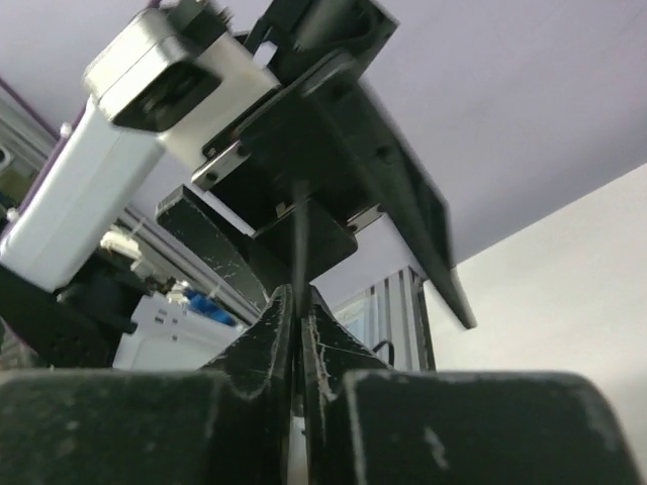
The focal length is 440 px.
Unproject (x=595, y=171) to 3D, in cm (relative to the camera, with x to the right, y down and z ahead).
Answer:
(36.8, -9.7, 60.7)

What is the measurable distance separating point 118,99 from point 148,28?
0.028 m

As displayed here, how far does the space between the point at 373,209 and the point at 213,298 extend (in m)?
0.596

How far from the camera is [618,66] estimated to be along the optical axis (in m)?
0.532

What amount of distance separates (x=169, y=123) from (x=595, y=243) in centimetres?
50.2

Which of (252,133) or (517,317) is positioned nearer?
(252,133)

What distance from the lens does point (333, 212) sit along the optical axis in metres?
0.236

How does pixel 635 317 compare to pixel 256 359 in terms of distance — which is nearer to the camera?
pixel 256 359

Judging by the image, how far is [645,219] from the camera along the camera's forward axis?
48.9 cm

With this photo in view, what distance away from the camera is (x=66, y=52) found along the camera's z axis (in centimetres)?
57.0

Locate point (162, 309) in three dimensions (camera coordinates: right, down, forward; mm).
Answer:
(-148, 61, 392)

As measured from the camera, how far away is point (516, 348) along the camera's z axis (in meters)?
0.493

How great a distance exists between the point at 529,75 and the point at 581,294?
27.1 centimetres

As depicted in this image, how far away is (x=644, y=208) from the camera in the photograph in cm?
50.1

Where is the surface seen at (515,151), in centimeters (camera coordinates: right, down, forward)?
(25.9, -12.4, 60.4)

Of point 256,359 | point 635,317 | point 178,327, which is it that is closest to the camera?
point 256,359

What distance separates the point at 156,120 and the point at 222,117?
0.031m

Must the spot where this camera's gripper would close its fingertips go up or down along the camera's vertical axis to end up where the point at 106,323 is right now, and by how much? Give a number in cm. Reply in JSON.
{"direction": "down", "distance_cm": 5.0}

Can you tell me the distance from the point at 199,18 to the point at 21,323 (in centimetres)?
29.3

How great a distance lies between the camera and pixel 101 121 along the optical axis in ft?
0.893

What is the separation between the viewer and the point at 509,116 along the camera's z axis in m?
0.579

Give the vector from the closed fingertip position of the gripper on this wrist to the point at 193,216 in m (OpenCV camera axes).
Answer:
(-0.051, -0.029, 0.051)

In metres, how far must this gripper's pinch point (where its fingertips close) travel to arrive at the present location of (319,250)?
0.096

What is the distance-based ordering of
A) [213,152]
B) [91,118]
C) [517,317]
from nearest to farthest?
[213,152]
[91,118]
[517,317]

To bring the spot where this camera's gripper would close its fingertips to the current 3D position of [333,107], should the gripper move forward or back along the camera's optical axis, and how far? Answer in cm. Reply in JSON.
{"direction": "forward", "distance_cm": 3.0}

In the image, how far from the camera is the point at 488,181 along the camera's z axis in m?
0.635

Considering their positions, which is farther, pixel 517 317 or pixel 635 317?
pixel 517 317
